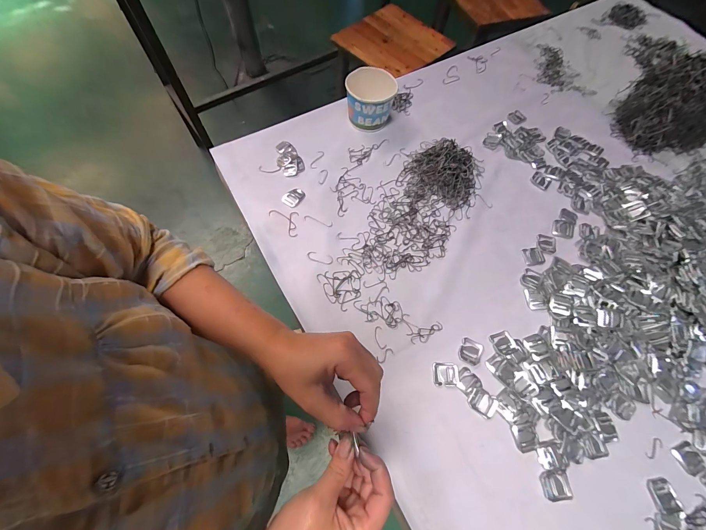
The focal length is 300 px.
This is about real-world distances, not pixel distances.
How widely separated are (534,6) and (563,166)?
852mm

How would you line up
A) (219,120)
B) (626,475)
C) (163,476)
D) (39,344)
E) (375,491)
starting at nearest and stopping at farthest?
(39,344) → (163,476) → (375,491) → (626,475) → (219,120)

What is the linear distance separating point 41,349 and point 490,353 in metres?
0.47

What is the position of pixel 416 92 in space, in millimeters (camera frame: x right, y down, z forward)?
(138, -375, 663)

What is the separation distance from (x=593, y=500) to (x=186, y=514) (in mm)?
458

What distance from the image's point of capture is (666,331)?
43.8cm

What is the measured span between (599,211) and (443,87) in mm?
401

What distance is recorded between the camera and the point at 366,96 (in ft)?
1.79

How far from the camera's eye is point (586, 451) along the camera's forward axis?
0.40m

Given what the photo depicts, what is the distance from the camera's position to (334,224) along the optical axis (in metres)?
0.52

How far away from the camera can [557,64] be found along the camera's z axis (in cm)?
69.8

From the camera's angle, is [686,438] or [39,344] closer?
[39,344]

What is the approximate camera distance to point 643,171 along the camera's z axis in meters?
0.58

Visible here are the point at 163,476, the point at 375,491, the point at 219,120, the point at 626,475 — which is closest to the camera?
the point at 163,476

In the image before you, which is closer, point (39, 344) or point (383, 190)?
point (39, 344)

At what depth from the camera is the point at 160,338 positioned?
234 mm

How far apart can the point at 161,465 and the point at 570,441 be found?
0.47 meters

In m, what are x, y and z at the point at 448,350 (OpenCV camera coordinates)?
(0.138, 0.123, 0.441)

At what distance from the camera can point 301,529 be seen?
233 mm

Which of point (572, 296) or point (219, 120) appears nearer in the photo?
point (572, 296)

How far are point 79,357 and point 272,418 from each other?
0.28 metres

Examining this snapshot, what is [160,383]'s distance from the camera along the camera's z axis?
0.22 m

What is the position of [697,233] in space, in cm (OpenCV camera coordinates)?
(56.6, -5.2, 50.1)
